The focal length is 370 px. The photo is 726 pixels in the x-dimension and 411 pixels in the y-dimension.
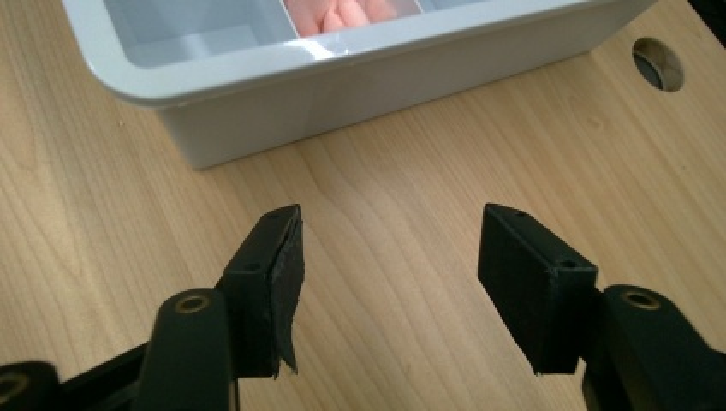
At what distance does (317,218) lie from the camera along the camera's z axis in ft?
0.602

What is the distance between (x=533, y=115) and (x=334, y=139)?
13.3 centimetres

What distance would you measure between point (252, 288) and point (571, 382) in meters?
0.195

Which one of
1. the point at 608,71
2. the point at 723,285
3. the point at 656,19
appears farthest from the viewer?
the point at 656,19

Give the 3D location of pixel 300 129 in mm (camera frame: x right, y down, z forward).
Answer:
(-29, -36, 177)

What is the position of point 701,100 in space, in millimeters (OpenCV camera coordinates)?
(262, -81, 287)

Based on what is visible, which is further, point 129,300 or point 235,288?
point 129,300

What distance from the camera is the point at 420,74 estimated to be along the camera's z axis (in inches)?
6.91

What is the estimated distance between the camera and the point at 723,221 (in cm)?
25.4

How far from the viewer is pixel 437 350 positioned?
18.0cm

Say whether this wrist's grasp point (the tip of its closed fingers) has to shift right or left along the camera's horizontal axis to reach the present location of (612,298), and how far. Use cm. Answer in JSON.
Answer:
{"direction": "right", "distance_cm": 3.4}

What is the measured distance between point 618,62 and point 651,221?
123 mm

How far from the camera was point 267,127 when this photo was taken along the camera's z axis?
16.0 centimetres

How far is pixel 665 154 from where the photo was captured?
0.259m

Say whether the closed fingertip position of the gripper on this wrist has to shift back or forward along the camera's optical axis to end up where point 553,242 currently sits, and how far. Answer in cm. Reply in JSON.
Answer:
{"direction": "back", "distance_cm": 3.6}

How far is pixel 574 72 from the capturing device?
259 mm

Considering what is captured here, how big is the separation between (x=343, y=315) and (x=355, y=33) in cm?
12.0

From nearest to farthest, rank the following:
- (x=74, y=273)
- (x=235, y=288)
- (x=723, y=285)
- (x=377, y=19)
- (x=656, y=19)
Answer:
(x=235, y=288)
(x=74, y=273)
(x=377, y=19)
(x=723, y=285)
(x=656, y=19)

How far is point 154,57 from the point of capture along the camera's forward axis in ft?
0.594

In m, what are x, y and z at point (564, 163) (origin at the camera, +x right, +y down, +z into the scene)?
(0.127, -0.026, 0.234)

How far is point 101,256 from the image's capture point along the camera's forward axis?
15.5 cm

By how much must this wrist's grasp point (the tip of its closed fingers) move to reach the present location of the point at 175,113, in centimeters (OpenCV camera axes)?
(-6.9, -3.6, 0.8)

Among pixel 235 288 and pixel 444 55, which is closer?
pixel 235 288

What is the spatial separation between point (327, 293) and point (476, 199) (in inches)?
3.88

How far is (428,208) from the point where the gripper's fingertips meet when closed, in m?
0.092

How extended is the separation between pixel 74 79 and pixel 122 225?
0.248ft

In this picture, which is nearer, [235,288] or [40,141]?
[235,288]
